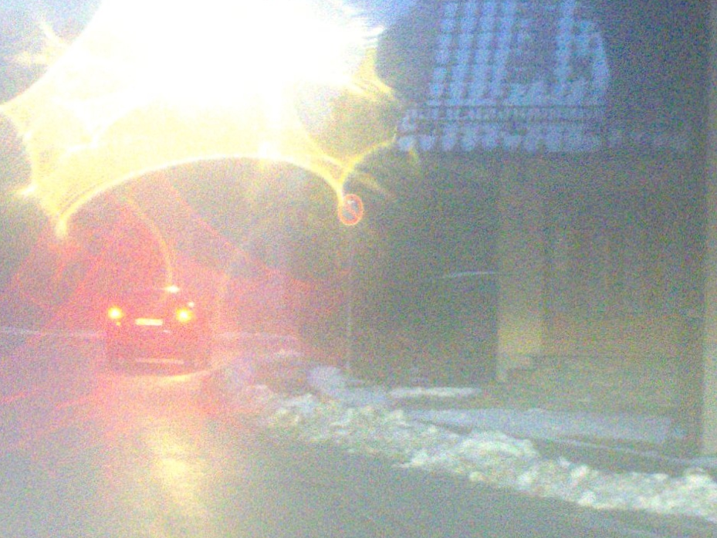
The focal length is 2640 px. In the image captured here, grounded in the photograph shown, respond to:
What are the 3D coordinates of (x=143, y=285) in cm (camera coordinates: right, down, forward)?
(-398, 31, 4898)

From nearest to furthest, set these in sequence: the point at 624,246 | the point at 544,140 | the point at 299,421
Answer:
the point at 299,421 → the point at 544,140 → the point at 624,246

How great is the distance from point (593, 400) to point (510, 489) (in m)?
9.29

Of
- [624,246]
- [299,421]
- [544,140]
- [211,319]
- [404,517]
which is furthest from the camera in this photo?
[211,319]

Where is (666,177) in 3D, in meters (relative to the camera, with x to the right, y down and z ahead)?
(3.70, -1.10, 31.97)

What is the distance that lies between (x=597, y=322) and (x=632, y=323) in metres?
0.41

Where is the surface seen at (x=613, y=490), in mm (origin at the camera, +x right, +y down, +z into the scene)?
(1864, 1613, 19378)

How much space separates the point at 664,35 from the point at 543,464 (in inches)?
300

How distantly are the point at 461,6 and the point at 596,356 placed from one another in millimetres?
4648

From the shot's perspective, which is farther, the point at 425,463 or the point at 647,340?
the point at 647,340

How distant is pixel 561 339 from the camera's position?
3202 cm

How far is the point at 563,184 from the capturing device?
32.1 meters

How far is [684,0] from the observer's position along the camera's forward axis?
26375 mm

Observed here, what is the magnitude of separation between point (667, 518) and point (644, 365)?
1252cm

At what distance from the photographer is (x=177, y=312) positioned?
4881 centimetres

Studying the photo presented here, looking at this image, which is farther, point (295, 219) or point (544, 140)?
point (295, 219)

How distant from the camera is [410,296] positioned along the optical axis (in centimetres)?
3607

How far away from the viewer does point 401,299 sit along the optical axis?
118 ft

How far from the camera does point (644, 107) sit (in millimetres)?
30383

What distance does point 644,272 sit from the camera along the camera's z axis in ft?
105

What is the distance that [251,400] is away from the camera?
31.6m

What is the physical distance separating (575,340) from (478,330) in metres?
4.54

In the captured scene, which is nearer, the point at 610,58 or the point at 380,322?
the point at 610,58
